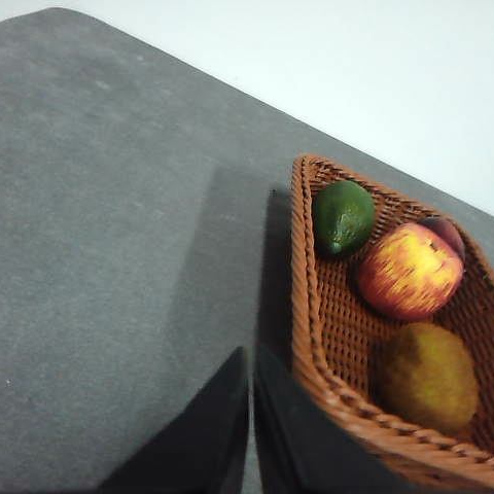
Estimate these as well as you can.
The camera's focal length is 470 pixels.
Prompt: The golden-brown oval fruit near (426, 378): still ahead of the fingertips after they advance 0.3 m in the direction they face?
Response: No.

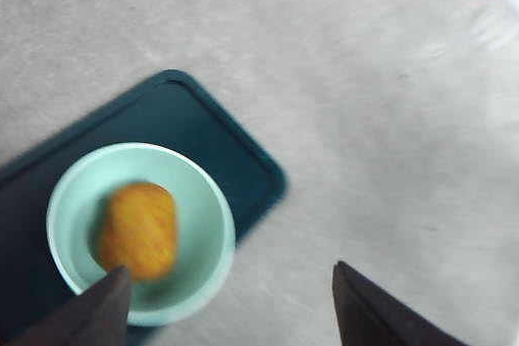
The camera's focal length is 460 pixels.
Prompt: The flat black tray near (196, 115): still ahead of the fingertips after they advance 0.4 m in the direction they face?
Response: No.

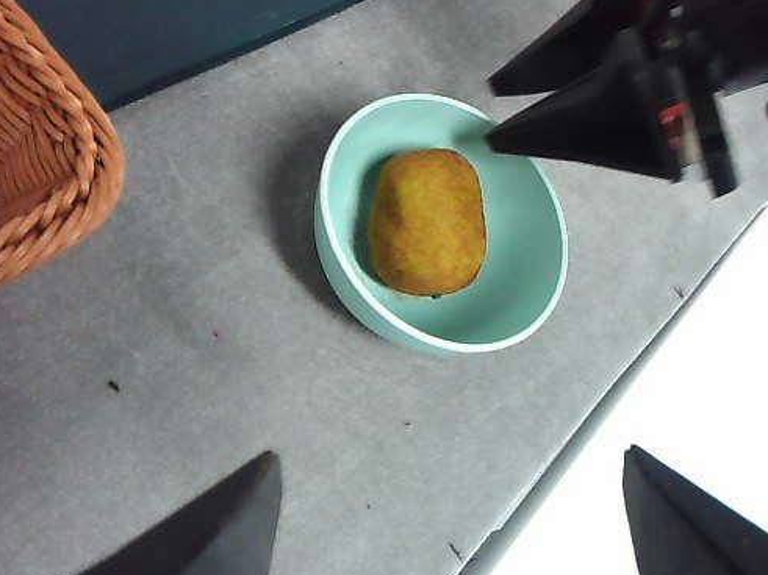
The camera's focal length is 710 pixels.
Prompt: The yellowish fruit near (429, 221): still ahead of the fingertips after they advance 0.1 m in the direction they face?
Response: Yes.

